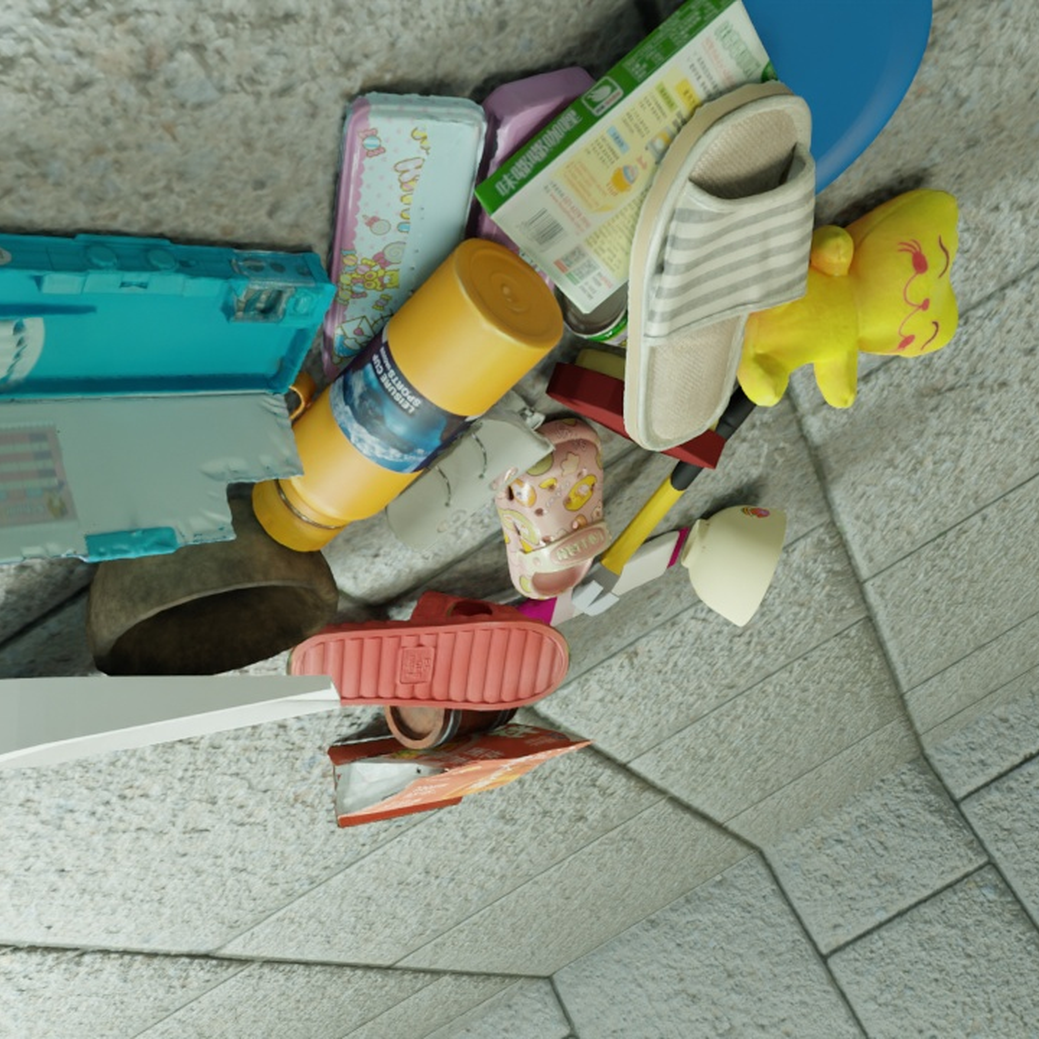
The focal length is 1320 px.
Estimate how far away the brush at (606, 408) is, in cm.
97.5
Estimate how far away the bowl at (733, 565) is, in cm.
126.7
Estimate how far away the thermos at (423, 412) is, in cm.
78.7
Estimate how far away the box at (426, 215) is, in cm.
76.4
